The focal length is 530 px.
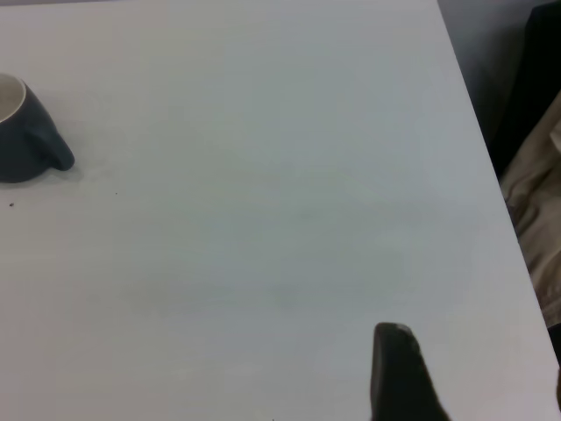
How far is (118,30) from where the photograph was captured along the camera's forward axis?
28.50 inches

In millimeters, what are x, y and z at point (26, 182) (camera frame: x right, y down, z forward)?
(-272, -35, 588)

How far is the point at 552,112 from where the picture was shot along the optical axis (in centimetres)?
89.0

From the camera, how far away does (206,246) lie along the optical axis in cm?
54.2

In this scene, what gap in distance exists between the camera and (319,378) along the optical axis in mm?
469

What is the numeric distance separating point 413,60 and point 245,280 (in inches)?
14.49

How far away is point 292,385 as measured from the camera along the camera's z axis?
0.466m

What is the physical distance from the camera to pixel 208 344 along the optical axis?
487 millimetres

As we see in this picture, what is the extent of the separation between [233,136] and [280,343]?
0.833ft

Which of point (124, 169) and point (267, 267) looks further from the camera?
point (124, 169)

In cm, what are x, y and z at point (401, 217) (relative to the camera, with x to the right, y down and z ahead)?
(13.1, 0.2, 55.7)

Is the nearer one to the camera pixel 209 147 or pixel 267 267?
pixel 267 267

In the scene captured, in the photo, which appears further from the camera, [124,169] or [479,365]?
[124,169]

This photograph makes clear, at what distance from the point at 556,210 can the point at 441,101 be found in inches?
15.01

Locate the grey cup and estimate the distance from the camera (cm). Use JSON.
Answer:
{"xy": [25, 136], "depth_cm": 52.5}

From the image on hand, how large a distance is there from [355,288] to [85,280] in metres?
0.263

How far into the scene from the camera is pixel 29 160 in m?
0.554

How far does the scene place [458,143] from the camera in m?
0.609
